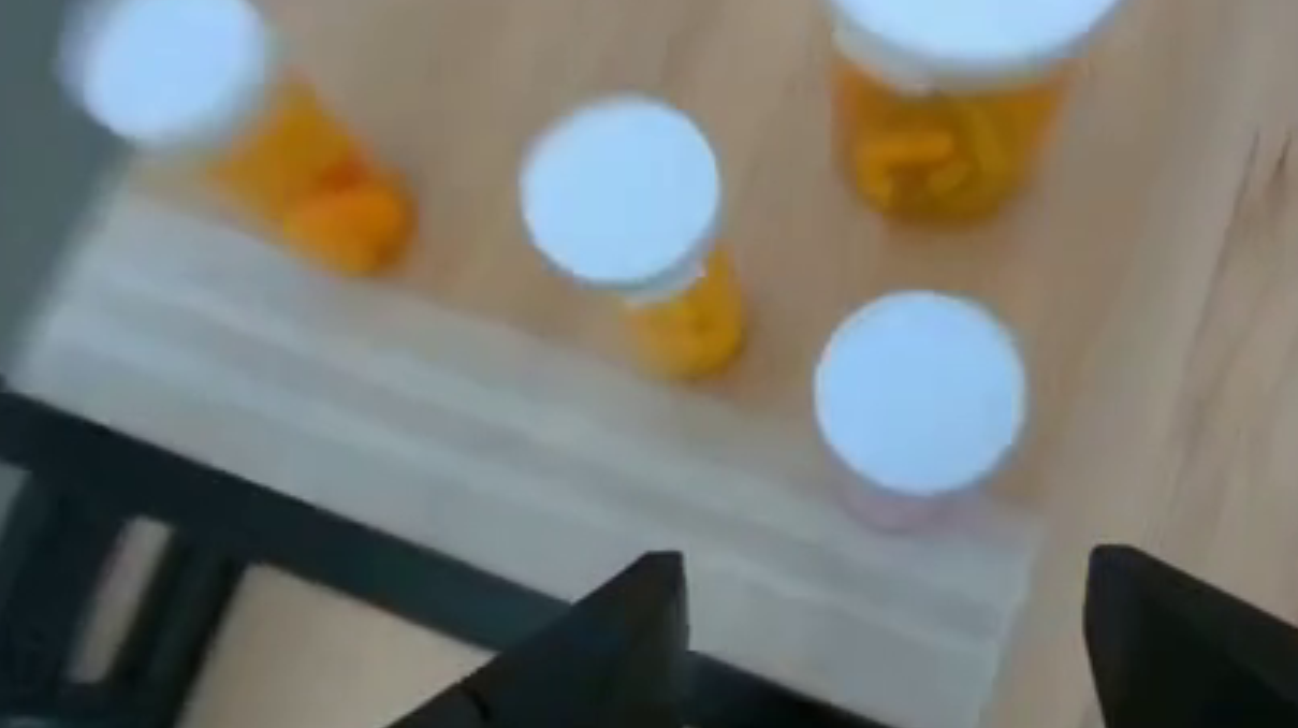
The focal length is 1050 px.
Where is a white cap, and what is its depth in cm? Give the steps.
Location: (620, 169)
Edge pixels: (532, 238), (711, 149)
Span in pixels = sqrt((711 - 532)**2 + (238 - 149)**2) = 200 px
Physical span ~ 2.7 cm
Depth = focal length * physical span / span in pixels = 1050 * 2.7 / 200 = 14.2 cm
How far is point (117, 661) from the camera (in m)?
0.32
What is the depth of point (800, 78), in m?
0.21
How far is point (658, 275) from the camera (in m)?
0.14
